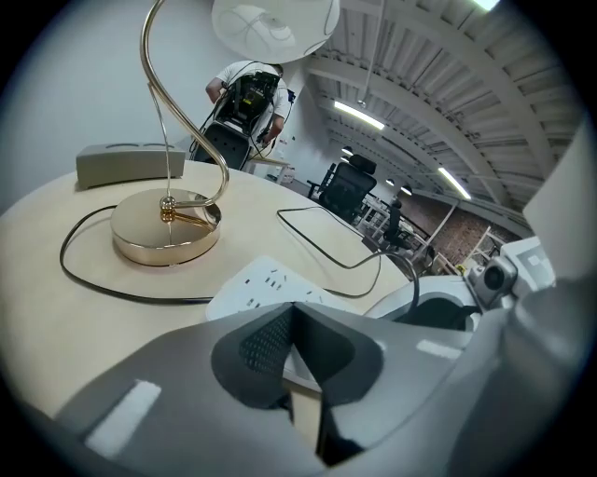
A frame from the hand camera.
Is pixel (x=185, y=206) located more distant from the camera compared to the strip at (x=266, y=284)?
(1) Yes
(2) No
1
Estimate the extra distance from the camera to pixel (x=276, y=170) compared with pixel (x=356, y=279).
(1) 2.881 m
(2) 4.466 m
(3) 10.729 m
(4) 6.922 m
1
distance pixel (x=185, y=206) and the strip at (x=266, y=284)
(1) 0.081 m
(2) 0.287 m
(3) 0.541 m
(4) 0.152 m
4
What's farther from the viewpoint: pixel (x=413, y=179) or pixel (x=252, y=307)?
(1) pixel (x=252, y=307)
(2) pixel (x=413, y=179)
2
what is distance of pixel (x=348, y=193) to the camera
(1) 0.892 m
(2) 0.543 m
(3) 1.465 m
3
Camera-to-pixel (x=326, y=108) range?
(1) 5.528 m
(2) 3.253 m
(3) 9.395 m
2
